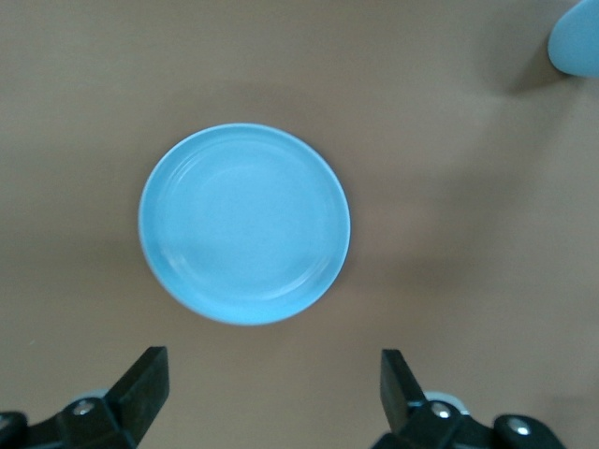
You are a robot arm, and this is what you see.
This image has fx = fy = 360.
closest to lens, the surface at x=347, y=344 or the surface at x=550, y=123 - The surface at x=550, y=123.
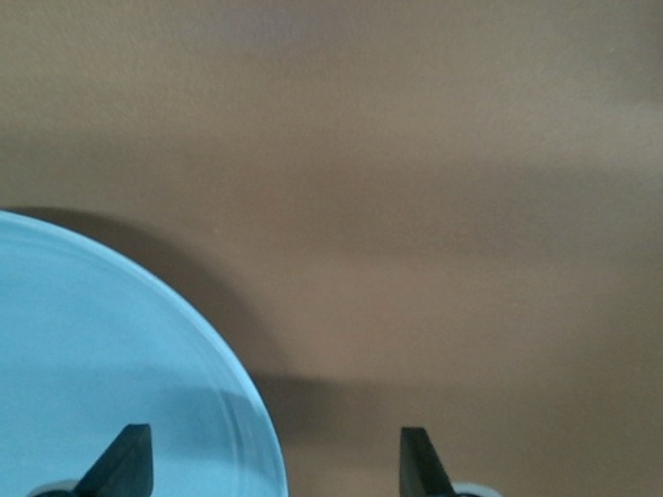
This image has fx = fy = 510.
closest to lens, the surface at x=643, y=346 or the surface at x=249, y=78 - The surface at x=249, y=78.
